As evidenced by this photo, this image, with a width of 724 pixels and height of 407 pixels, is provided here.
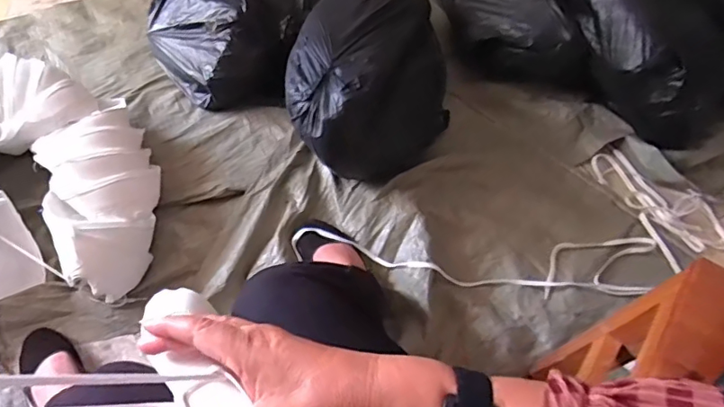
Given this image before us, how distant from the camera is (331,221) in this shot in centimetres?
101.4

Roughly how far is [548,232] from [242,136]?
0.63 metres

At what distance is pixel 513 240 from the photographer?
41.31 inches

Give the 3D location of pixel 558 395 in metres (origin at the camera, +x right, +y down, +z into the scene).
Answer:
(0.115, 0.114, 0.341)

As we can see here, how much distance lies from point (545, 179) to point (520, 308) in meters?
0.29

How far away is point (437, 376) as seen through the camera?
0.35 metres

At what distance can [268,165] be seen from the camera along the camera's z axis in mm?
1055

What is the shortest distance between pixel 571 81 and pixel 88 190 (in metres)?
0.98

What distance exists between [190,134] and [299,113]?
0.31 metres

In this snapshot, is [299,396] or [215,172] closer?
[299,396]

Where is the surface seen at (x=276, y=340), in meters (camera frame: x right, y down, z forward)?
(-0.059, 0.092, 0.359)

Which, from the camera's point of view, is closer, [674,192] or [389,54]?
[389,54]

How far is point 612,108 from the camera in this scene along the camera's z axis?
1208mm

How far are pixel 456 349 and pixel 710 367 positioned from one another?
0.43 metres

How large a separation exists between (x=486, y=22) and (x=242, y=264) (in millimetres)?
751

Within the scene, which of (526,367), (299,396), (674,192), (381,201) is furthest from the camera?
(674,192)

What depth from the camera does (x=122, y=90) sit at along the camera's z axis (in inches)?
44.00

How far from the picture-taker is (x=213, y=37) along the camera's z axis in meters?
1.05

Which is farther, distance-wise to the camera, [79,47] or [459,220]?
[79,47]

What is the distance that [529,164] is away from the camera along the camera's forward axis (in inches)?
44.77

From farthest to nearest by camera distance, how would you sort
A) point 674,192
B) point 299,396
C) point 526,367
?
point 674,192, point 526,367, point 299,396

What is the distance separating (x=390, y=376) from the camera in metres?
0.34

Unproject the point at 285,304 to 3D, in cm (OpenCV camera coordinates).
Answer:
(-6.6, 8.5, 44.6)
